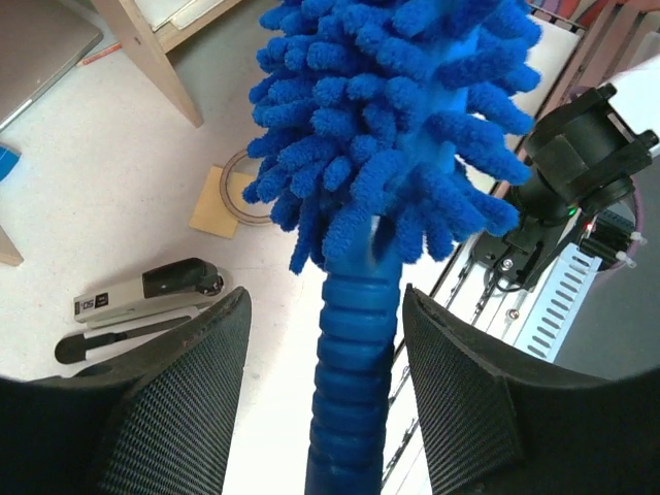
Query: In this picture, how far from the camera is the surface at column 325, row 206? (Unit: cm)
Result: 12.9
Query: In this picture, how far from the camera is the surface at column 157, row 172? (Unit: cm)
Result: 47.2
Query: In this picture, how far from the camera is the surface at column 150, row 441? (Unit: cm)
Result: 6.5
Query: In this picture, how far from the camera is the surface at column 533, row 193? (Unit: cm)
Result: 40.0
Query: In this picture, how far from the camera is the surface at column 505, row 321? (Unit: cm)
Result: 40.6
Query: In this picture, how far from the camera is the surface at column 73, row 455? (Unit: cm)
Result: 5.0
